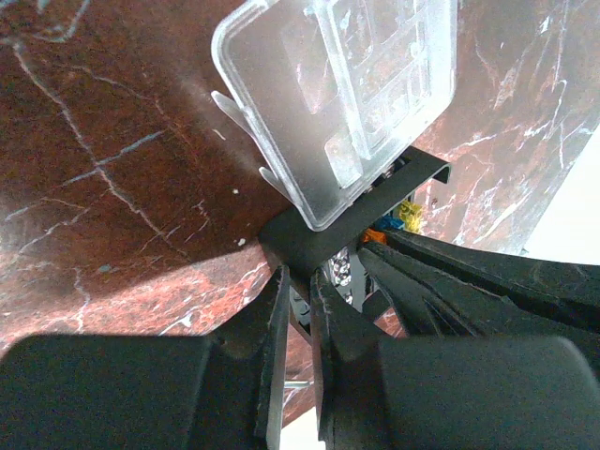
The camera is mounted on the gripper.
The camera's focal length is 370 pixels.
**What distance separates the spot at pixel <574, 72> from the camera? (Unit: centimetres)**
31.0 centimeters

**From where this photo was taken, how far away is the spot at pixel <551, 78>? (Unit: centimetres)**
28.2 centimeters

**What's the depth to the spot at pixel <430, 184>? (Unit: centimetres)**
23.6 centimeters

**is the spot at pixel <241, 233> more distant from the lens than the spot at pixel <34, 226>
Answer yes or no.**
Yes

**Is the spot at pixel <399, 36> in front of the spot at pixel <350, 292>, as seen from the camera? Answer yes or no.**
Yes

